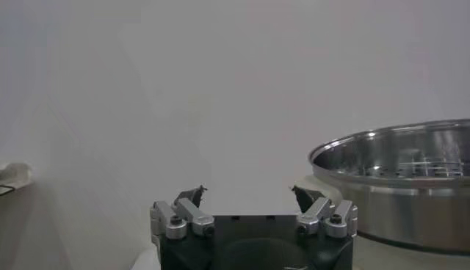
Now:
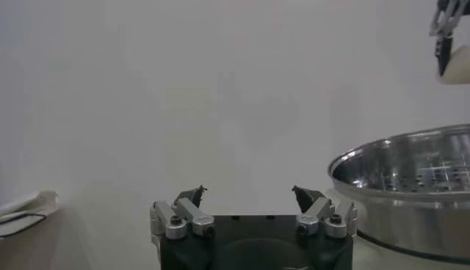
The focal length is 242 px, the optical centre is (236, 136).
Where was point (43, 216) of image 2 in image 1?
[12, 188]
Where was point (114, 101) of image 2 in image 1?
[96, 74]
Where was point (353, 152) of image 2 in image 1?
[337, 142]
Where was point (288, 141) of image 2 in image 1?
[274, 129]
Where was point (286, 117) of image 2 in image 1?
[274, 104]
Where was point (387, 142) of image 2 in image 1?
[371, 134]
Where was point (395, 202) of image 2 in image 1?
[372, 188]
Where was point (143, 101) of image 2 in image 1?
[127, 76]
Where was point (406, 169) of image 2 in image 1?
[388, 161]
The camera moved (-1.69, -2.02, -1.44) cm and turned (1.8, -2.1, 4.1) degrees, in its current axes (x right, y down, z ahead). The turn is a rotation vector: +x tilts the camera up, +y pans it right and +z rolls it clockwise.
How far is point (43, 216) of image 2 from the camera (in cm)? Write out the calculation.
In image 1: (12, 188)
Lens distortion: small
With the camera's turn undone = (12, 188) rotated by (-1.8, 2.1, -4.1) degrees = (31, 209)
Shift in x = 31 - 43 = -12 px
Pixels from centre = 31 - 236 = -205 px
Depth = (focal length × move right - pixels from centre × move ahead) / shift = (242 × (-1.69) - (-205) × (-1.44)) / (-12) = (-408.98 - 295.2) / (-12) = -704.18 / (-12) = 58.7 cm
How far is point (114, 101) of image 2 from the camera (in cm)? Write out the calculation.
In image 1: (96, 74)
Lens distortion: small
With the camera's turn undone = (96, 74) rotated by (-1.8, 2.1, -4.1) degrees = (105, 93)
Shift in x = 105 - 114 = -9 px, too small to triangulate
Depth ≈ 62.6 cm
